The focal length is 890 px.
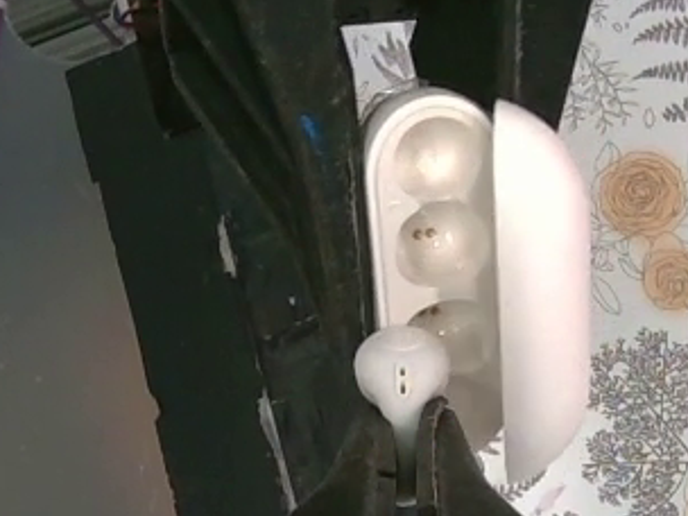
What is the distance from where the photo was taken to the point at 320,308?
165 millimetres

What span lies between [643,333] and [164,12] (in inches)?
10.82

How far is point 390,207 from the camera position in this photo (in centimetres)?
14.7

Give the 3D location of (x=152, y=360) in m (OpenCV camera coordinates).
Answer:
(-0.091, 0.050, 0.435)

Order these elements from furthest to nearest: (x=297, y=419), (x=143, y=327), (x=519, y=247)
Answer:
(x=143, y=327), (x=297, y=419), (x=519, y=247)

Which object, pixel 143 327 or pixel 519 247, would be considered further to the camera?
pixel 143 327

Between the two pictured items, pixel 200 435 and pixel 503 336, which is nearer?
pixel 503 336

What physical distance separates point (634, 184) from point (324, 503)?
0.328m

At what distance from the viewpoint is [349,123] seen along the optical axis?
0.143 metres

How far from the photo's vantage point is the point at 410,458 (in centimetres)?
12.5

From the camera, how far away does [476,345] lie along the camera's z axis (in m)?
0.151

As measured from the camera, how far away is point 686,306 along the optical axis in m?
0.376

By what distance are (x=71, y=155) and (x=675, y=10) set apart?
30.5 cm

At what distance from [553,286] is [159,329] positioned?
1.076ft

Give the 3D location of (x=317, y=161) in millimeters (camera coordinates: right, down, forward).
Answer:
(-4, -15, 144)

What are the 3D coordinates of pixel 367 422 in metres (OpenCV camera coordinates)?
(0.004, 0.025, 0.134)

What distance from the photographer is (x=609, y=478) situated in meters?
0.370

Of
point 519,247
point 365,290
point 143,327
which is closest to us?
point 519,247

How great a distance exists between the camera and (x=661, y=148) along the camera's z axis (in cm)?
39.4

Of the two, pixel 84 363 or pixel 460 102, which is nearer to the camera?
pixel 460 102

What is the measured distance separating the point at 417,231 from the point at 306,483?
0.914ft

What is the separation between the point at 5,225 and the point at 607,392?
310mm

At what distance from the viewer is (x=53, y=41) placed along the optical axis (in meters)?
0.487
